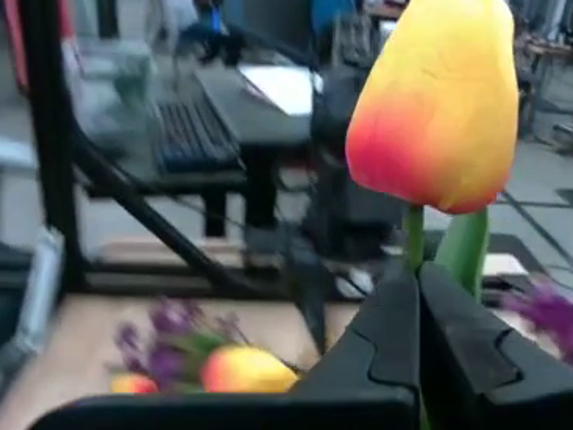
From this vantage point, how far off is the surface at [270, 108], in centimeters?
around 125.4 cm
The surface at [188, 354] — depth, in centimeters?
around 65.9 cm
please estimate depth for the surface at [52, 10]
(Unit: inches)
around 23.3 in
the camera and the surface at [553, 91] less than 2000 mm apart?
no
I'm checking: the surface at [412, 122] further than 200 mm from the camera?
no
